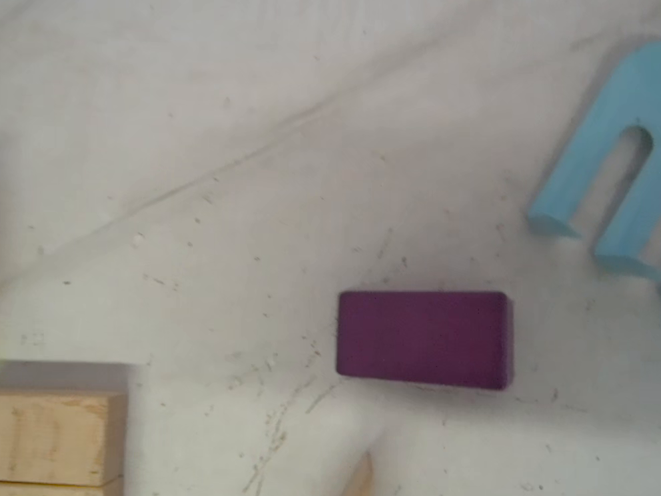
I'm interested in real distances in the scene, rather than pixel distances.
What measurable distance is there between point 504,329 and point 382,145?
0.081m

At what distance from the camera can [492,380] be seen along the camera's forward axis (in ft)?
0.471

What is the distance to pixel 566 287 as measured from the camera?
6.70 inches

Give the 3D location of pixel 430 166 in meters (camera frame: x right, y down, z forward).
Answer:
(0.039, -0.029, 0.182)

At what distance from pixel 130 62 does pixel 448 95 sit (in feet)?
0.445

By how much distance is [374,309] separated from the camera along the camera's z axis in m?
0.163

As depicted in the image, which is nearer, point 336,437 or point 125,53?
point 336,437

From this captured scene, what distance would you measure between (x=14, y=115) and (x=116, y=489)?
15.5 cm

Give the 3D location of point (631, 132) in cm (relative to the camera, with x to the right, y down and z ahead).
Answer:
(11.4, -4.0, 17.9)

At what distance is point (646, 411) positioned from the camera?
0.525 ft

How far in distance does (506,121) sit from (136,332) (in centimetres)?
16.5

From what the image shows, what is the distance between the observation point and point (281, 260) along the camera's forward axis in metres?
0.177

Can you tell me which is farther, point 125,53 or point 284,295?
point 125,53

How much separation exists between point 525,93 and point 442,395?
0.376 ft

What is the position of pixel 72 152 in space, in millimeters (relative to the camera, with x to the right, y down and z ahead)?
(-111, -38, 191)

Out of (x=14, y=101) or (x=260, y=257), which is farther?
(x=14, y=101)

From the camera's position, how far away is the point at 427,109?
0.186m

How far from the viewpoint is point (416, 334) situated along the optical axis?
155 mm

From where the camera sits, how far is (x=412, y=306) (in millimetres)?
157

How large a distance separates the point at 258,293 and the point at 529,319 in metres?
0.103

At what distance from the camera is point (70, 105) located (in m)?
0.196
